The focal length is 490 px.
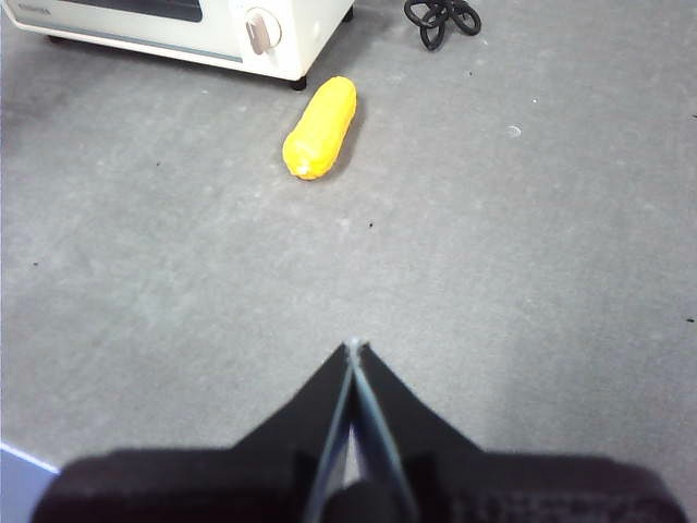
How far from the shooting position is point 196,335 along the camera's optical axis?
0.359 meters

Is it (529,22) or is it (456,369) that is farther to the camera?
(529,22)

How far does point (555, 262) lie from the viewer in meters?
0.386

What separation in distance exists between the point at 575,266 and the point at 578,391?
10.2 centimetres

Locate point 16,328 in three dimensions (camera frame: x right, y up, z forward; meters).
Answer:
(-0.253, -0.051, 0.367)

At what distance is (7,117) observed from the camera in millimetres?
511

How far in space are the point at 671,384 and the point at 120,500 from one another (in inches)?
14.40

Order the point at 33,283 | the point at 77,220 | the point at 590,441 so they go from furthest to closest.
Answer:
the point at 77,220, the point at 33,283, the point at 590,441

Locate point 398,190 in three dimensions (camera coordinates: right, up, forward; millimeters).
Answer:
(36, 62, 436)

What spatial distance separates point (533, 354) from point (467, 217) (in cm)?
12.8

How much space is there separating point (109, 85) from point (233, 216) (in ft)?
0.815

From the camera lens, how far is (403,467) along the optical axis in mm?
72

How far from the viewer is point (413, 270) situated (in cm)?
38.6

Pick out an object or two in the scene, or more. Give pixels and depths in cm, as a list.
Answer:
- grey table (522, 251): 39.3 cm
- elongated yellow cob (321, 126): 43.3 cm

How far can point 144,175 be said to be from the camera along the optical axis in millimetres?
456

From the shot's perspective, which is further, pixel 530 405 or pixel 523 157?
pixel 523 157

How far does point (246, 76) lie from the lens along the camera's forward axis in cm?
53.9

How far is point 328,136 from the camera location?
1.412ft
